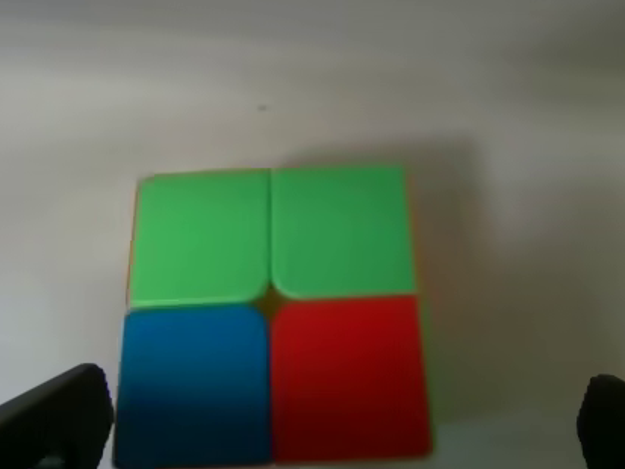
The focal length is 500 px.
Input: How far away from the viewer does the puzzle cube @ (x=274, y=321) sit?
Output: approximately 0.110 m
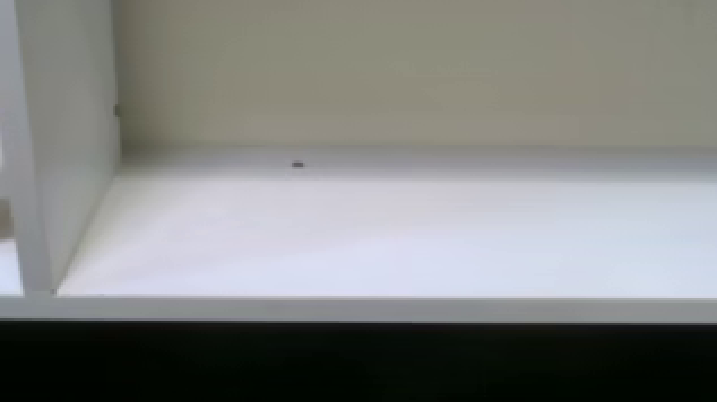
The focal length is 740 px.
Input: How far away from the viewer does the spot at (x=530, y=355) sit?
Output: approximately 0.421 m
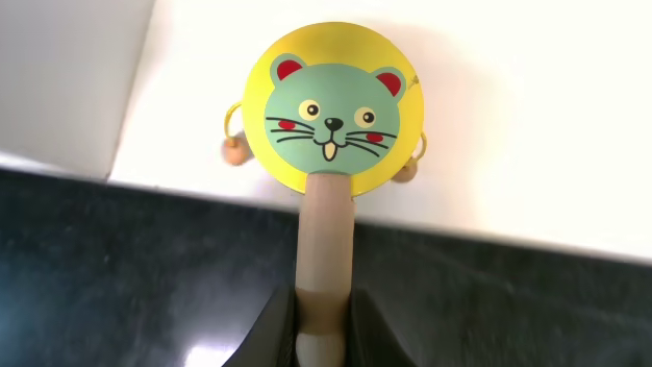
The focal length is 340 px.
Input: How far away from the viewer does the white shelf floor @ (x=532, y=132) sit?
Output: approximately 0.171 m
